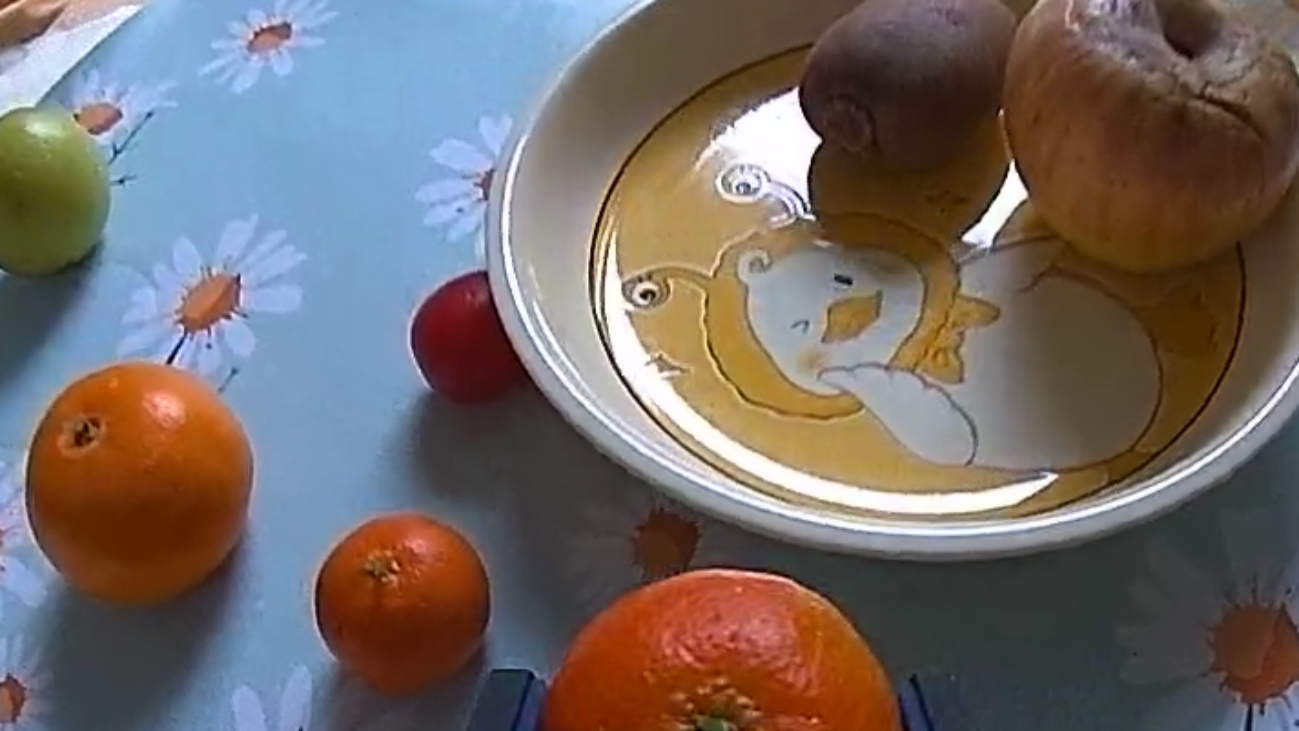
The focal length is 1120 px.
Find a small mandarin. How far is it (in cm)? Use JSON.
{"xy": [403, 604], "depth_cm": 21.0}
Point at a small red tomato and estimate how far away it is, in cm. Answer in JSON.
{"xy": [461, 338], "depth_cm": 25.4}
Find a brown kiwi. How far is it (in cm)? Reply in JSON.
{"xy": [906, 75], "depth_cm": 25.9}
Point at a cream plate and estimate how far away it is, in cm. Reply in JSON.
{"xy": [1290, 367], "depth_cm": 20.7}
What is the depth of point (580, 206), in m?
0.282
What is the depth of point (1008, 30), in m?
0.271
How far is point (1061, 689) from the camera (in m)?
0.212
